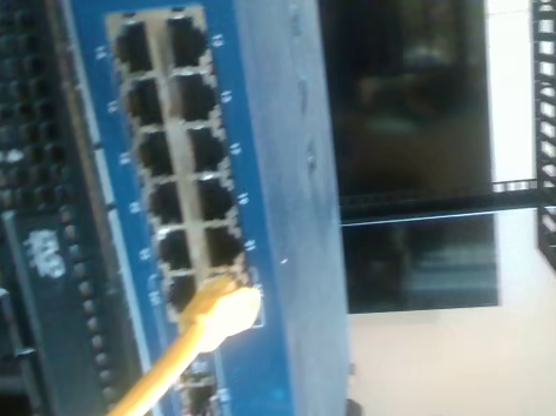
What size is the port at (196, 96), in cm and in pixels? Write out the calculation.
Real size ≈ 1.2 cm
Opposite edges: (194, 74), (200, 120)
Apparent size = √((200 − 194)² + (120 − 74)²) = 46 px
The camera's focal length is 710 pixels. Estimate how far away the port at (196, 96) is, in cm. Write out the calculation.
Depth = focal length × real size / apparent size = 710 × 1.2 / 46 = 18.5 cm
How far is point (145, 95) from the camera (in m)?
0.20
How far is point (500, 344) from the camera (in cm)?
418.9
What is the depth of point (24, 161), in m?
0.19
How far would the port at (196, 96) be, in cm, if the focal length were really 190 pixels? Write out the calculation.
Depth = focal length × real size / apparent size = 190 × 1.2 / 46 = 5.0 cm
